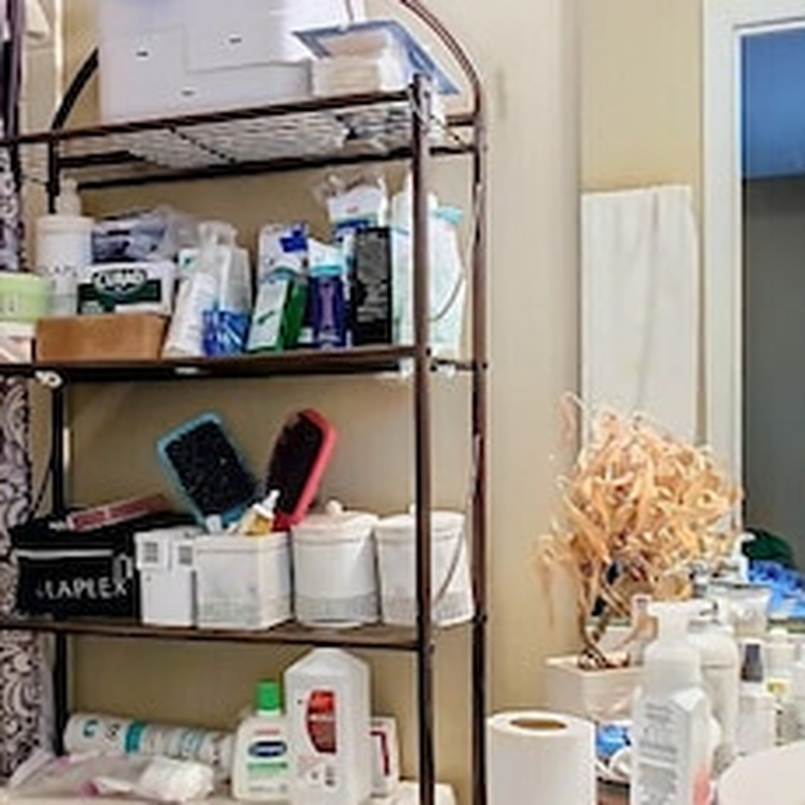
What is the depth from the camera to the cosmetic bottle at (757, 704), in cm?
126.3
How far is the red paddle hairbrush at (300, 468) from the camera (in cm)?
142.1
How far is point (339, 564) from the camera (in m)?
1.339
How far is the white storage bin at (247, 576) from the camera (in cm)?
132.7
